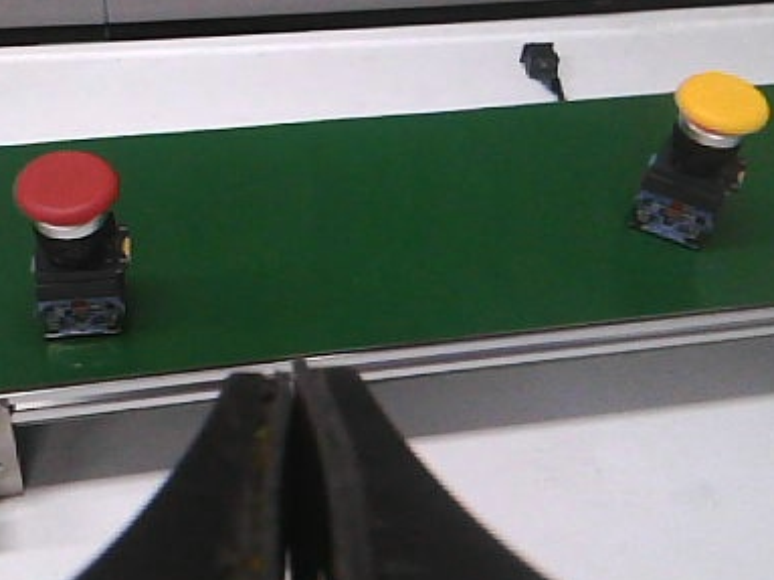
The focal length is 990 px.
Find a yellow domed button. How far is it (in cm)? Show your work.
Pixel: (718, 102)
Edges: (678, 103), (766, 103)
Size in pixels = 766 - 678 = 88 px
Real size ~ 3.7 cm
Distance = focal length * real size / size in pixels = 990 * 3.7 / 88 = 41.6 cm
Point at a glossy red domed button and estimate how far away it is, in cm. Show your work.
Pixel: (63, 186)
Edges: (17, 188), (118, 188)
Size in pixels = 118 - 17 = 101 px
Real size ~ 3.7 cm
Distance = focal length * real size / size in pixels = 990 * 3.7 / 101 = 36.3 cm
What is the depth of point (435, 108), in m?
0.636
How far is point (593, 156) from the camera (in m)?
0.499
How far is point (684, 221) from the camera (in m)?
0.447
